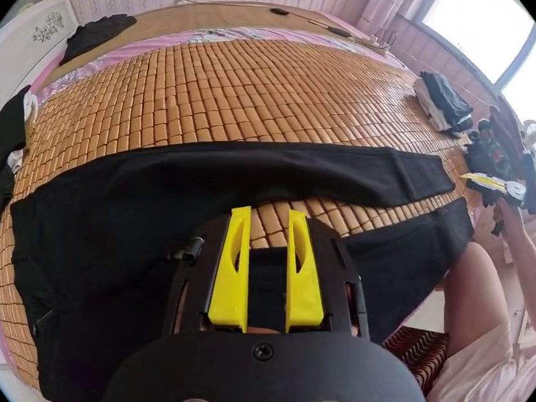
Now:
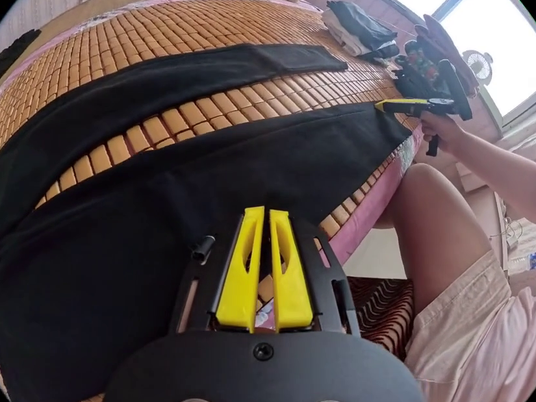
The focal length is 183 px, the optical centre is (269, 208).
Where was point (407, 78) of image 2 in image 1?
[476, 154]
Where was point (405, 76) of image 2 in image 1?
[474, 152]
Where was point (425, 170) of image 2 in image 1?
[477, 250]
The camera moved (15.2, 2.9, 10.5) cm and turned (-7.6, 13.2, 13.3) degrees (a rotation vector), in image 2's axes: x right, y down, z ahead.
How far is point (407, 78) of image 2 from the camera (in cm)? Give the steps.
Same point in image 1: (476, 154)
Lens distortion: too large to triangulate
Estimated depth ≈ 50.3 cm
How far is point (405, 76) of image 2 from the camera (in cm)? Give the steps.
Same point in image 1: (474, 152)
Lens distortion: too large to triangulate
Estimated depth ≈ 50.8 cm
